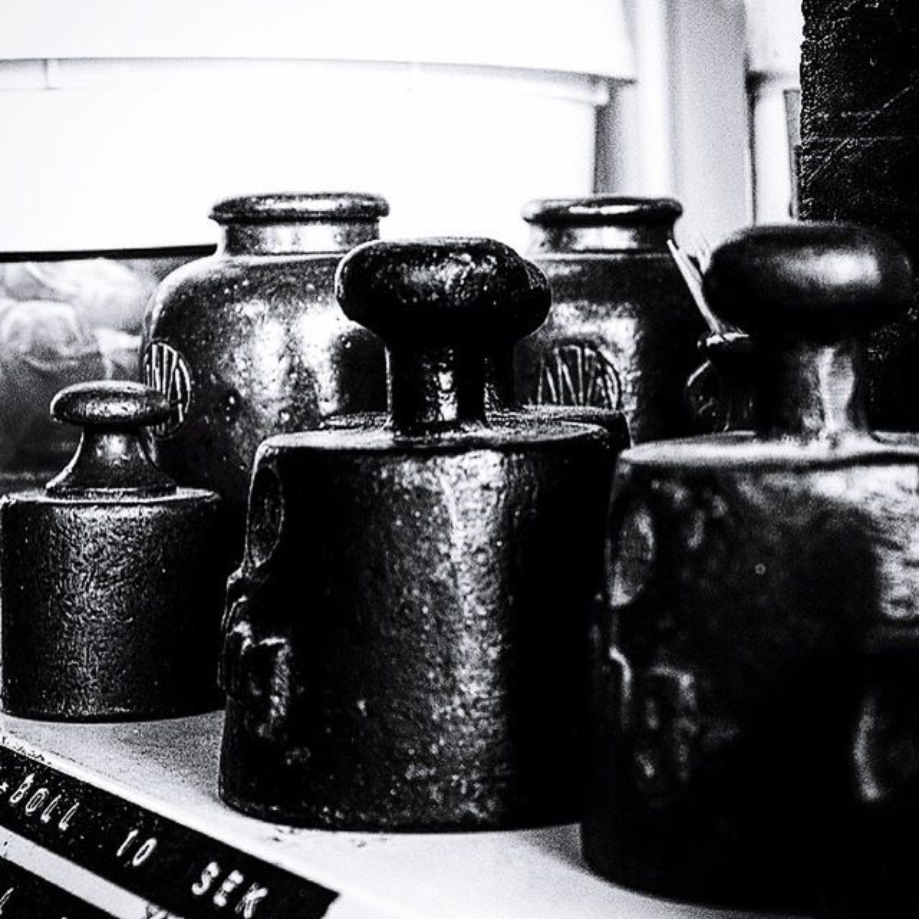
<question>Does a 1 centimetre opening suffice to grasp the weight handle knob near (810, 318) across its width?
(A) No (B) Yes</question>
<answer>(A) No</answer>
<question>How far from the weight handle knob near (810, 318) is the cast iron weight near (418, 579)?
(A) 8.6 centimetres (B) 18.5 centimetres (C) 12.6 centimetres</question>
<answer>(A) 8.6 centimetres</answer>
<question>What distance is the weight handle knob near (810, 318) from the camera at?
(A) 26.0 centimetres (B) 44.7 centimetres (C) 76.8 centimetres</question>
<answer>(B) 44.7 centimetres</answer>
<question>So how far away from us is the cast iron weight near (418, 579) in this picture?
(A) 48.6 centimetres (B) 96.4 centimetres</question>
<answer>(A) 48.6 centimetres</answer>
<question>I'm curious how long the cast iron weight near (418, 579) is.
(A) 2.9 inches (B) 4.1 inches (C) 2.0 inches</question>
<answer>(B) 4.1 inches</answer>
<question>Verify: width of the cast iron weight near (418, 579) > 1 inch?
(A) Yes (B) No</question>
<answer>(A) Yes</answer>
